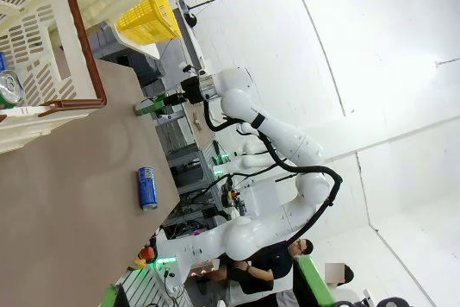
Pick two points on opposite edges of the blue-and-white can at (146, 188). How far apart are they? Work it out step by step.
Real span ≈ 13.6 cm
Edges: (144, 166), (149, 207)
Span in the image = sqrt((149 - 144)^2 + (207 - 166)^2) = 41 px
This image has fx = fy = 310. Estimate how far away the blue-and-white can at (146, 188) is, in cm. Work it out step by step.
Distance from the camera = focal length * real span / span in the image = 310 * 13.6 / 41 = 102.8 cm
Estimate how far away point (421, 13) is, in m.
3.446
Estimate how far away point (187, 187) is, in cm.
293.7
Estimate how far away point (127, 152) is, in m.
0.973
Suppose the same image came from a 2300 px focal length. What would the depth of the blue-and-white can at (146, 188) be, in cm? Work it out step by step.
Distance from the camera = focal length * real span / span in the image = 2300 * 13.6 / 41 = 762.9 cm
